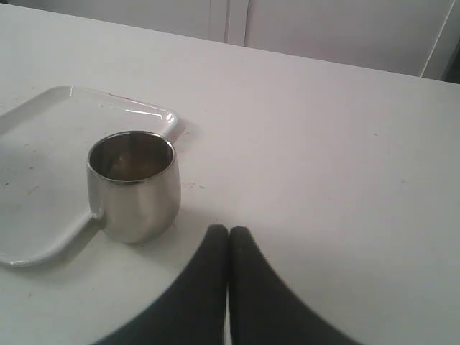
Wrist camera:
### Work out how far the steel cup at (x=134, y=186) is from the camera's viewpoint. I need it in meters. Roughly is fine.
0.28 meters.

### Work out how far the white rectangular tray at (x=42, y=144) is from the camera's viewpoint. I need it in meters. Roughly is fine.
0.41 meters.

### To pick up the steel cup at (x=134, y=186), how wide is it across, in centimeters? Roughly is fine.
7 centimeters.

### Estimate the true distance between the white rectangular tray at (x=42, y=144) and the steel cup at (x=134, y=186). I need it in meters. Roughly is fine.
0.20 meters.

